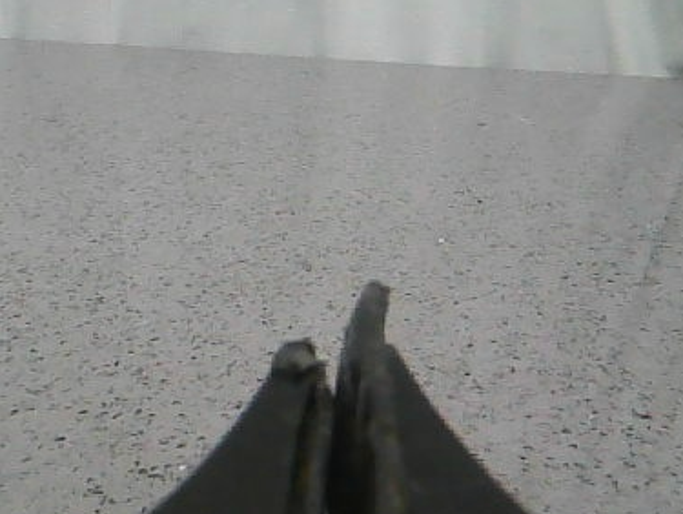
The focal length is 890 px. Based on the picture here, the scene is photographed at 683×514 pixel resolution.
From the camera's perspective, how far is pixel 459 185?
1.627 feet

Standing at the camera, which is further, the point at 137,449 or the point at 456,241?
the point at 456,241

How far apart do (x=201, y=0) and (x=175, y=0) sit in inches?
0.86

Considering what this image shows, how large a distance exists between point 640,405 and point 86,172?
316 millimetres

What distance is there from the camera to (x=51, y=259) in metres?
0.382

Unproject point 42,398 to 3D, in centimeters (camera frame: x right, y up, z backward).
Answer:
(-9.5, -4.5, -29.0)

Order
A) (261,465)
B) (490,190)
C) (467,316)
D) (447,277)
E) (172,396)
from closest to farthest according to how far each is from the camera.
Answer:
(261,465) → (172,396) → (467,316) → (447,277) → (490,190)

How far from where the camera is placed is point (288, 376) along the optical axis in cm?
10.5

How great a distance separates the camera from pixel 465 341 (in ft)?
1.099

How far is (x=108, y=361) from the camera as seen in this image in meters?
0.311

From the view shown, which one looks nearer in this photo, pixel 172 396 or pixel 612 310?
pixel 172 396

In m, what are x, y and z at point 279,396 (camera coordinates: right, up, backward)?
(-0.007, -0.015, -0.100)

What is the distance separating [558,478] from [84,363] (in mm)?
160

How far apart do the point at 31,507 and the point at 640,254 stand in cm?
28.9

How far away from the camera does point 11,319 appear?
1.100 ft

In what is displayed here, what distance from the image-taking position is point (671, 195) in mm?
492

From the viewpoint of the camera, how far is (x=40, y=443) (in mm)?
269

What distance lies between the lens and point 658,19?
758 mm

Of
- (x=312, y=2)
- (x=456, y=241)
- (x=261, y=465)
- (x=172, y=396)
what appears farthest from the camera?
(x=312, y=2)

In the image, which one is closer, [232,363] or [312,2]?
[232,363]

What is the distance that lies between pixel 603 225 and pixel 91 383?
10.51 inches

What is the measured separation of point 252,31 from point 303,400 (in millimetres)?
709

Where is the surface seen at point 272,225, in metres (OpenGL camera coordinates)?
(-0.033, 0.015, -0.429)
